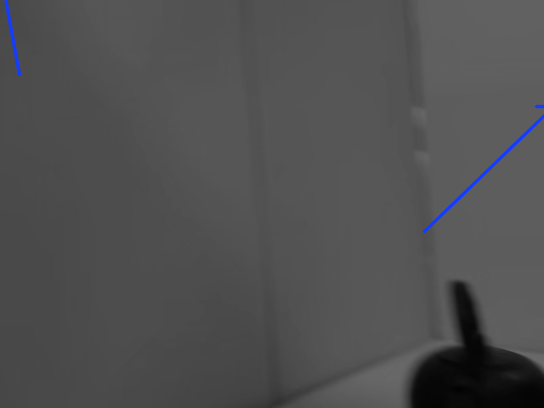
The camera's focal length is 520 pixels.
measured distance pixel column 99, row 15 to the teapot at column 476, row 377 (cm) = 46.1
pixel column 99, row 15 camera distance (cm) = 48.4
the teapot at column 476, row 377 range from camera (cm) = 43.5
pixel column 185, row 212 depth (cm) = 53.9
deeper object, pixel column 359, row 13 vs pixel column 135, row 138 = pixel column 359, row 13
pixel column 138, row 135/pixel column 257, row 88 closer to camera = pixel column 138, row 135
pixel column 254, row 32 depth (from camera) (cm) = 62.8
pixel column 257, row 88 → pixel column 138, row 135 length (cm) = 18.0
